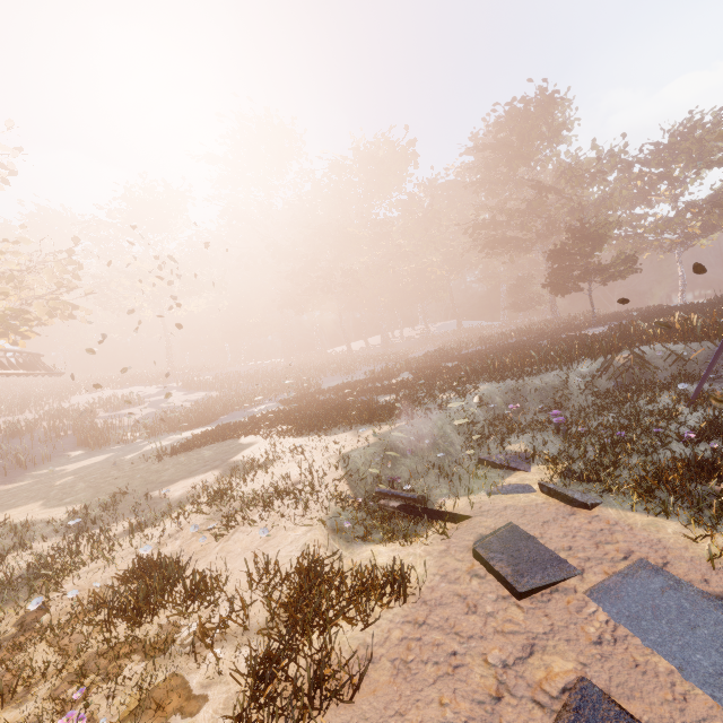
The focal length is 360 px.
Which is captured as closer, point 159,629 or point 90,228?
point 159,629

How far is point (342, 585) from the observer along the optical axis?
5.68 m

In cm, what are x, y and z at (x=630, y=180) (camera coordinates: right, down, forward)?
(3002, -2020, 4028)

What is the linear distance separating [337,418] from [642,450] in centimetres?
987

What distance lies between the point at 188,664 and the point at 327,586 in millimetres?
2181

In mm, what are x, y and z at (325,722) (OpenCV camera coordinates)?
(-378, 3838, 3844)

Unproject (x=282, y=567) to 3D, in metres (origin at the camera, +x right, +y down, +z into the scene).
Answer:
(-1.43, 3.76, 6.59)

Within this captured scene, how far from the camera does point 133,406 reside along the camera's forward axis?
113ft

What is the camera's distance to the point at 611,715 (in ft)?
10.6

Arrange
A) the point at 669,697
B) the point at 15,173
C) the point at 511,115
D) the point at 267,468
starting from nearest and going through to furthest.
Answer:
the point at 669,697, the point at 267,468, the point at 15,173, the point at 511,115

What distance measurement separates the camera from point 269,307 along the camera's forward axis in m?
79.9

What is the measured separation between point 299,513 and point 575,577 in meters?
5.47

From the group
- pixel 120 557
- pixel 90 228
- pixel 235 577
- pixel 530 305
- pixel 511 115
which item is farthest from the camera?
pixel 530 305

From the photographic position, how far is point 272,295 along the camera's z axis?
7450 cm

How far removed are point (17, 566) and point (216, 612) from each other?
6.87m

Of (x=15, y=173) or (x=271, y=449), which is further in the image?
(x=15, y=173)

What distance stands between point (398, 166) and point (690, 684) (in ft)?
219

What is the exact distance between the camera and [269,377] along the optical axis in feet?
146

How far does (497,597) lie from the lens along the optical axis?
5125 millimetres

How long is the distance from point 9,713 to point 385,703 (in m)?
4.90

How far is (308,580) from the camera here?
235 inches

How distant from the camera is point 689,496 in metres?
6.40

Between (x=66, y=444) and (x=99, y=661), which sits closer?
(x=99, y=661)
